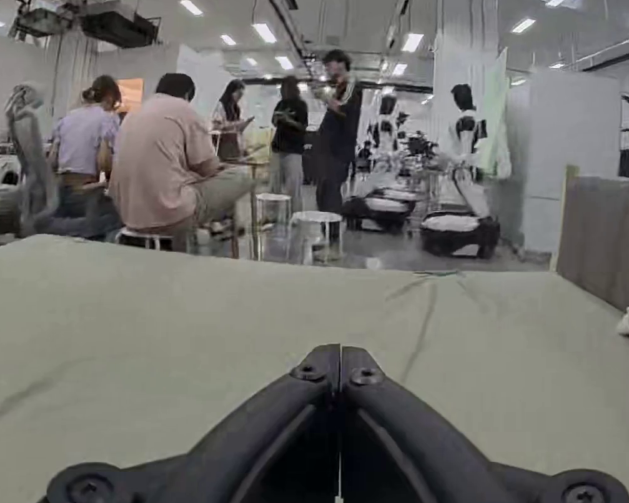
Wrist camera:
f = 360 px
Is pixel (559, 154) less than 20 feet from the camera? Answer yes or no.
Yes.
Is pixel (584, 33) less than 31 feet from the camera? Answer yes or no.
Yes.
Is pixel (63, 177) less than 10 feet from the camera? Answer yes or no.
Yes.
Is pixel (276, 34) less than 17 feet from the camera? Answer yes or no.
No.
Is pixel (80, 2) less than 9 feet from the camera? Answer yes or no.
No.
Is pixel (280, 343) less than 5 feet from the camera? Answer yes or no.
Yes.
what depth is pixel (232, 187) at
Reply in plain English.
Estimated at 5.5 feet.
